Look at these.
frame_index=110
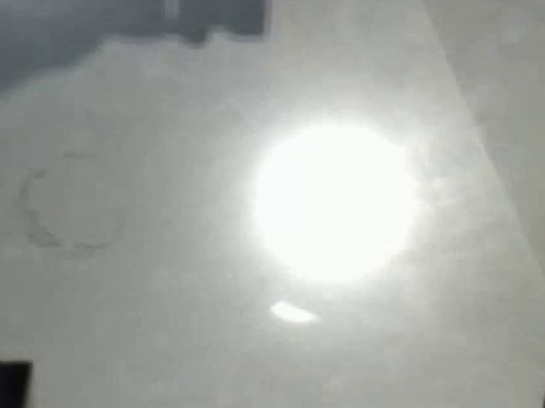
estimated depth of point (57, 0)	17.8 inches
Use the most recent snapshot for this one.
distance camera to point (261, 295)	19.1 inches
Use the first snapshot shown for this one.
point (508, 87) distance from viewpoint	18.8 inches
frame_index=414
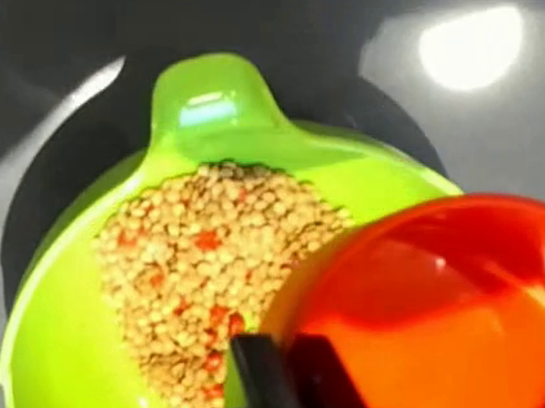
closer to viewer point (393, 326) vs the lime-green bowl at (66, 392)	point (393, 326)
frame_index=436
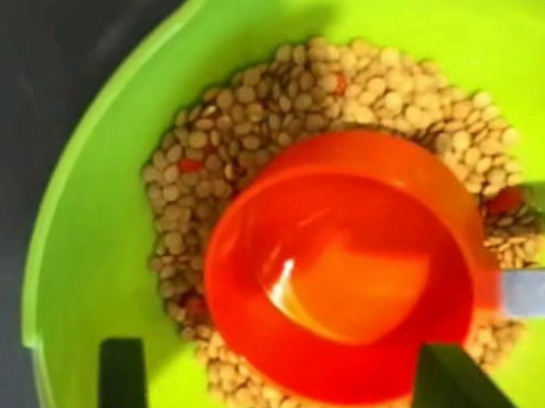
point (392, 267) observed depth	11.5 inches
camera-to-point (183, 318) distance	11.6 inches
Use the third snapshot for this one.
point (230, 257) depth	10.9 inches
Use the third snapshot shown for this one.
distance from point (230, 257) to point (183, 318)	1.2 inches
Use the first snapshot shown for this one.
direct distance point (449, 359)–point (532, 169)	4.0 inches
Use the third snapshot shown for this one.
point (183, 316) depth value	11.6 inches
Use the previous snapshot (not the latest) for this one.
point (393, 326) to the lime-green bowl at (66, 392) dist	7.8 inches
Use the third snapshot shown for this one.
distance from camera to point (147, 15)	11.4 inches
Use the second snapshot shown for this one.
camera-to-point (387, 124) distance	15.8 inches
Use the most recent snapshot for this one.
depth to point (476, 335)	11.9 inches
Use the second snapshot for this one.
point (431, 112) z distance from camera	15.9 inches
